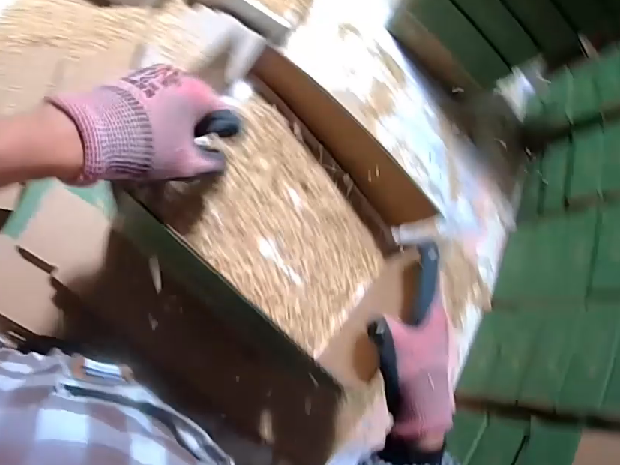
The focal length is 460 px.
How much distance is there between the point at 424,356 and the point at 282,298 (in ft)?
0.48

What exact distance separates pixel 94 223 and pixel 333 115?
27.8 cm

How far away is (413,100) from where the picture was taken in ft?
2.91

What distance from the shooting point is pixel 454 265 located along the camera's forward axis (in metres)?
0.88

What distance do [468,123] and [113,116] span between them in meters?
0.88

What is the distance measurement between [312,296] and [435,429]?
179 mm

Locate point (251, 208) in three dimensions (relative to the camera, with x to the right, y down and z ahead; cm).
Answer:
(-5.3, -2.2, 41.6)

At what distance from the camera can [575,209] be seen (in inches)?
32.91

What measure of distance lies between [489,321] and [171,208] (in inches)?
29.51

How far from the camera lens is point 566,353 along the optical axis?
0.66 metres

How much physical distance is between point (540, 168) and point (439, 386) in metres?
0.79

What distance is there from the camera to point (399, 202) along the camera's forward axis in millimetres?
450

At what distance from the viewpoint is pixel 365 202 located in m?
0.48

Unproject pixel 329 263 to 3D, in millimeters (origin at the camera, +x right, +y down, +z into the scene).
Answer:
(20, 30, 463)

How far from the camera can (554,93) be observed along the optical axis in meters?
0.99

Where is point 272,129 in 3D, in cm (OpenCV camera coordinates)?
(-3.3, -9.7, 43.0)

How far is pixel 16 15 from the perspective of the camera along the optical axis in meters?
0.53

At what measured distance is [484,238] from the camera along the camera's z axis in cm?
94.5
